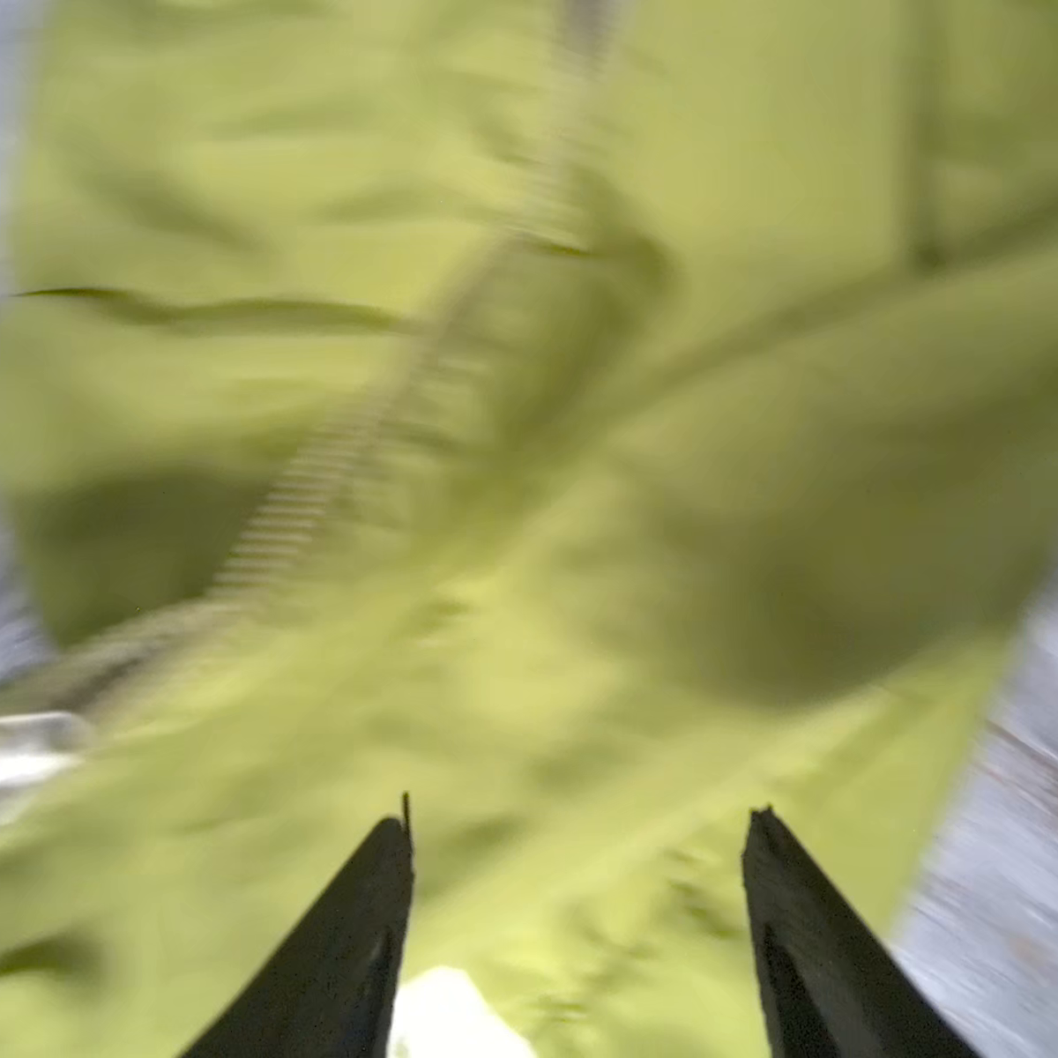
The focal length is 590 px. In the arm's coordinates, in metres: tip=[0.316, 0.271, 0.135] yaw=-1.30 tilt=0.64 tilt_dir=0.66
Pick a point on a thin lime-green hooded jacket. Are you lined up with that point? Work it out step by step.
Thin lime-green hooded jacket: pixel (592, 376)
Spot straight below the gripper: (653, 724)
Offset right in the image ≈ -0.019 m
Offset up in the image ≈ 0.108 m
Image right, in the arm's axes = (cos(yaw), sin(yaw)) = (cos(-1.30), sin(-1.30)) = (0.267, -0.964)
Image up, in the arm's axes = (-sin(yaw), cos(yaw)) = (0.964, 0.267)
Move = offset right × image right + offset up × image up = -0.019 × (0.267, -0.964) + 0.108 × (0.964, 0.267) = (0.099, 0.047) m
Goal = tip + move = (0.316, 0.271) + (0.099, 0.047) = (0.415, 0.318) m
Distance to move = √(0.099² + 0.047²) = 0.110 m
Lined up (within 0.02 m)? 0.110 ≥ 0.02, so no
